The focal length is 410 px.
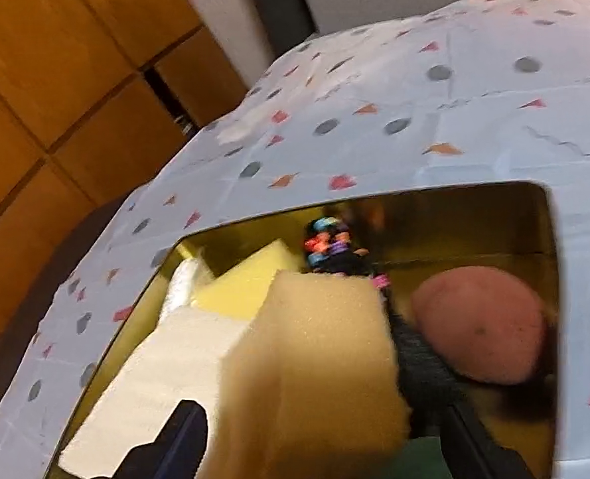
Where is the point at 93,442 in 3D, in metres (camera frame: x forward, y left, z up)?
(0.167, 0.103, -0.097)

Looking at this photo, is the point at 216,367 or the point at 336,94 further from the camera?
the point at 336,94

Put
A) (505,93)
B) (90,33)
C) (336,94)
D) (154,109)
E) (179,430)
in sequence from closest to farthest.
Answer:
(179,430)
(505,93)
(336,94)
(90,33)
(154,109)

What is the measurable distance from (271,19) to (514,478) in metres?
1.197

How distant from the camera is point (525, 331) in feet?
0.443

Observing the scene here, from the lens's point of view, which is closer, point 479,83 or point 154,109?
point 479,83

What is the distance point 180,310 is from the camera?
0.215 metres

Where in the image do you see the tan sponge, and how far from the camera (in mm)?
(312, 399), 104 mm

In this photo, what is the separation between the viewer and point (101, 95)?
0.988 m

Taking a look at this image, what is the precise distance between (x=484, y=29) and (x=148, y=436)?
1.868ft

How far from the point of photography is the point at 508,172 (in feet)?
0.845

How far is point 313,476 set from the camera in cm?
10.2

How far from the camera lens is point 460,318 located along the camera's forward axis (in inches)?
6.01

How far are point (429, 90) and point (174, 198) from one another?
365 mm

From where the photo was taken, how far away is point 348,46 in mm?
641

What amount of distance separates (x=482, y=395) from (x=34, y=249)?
3.106 ft

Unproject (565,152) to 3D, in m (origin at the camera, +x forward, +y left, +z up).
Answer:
(0.249, -0.196, 0.071)

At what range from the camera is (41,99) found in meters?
0.838
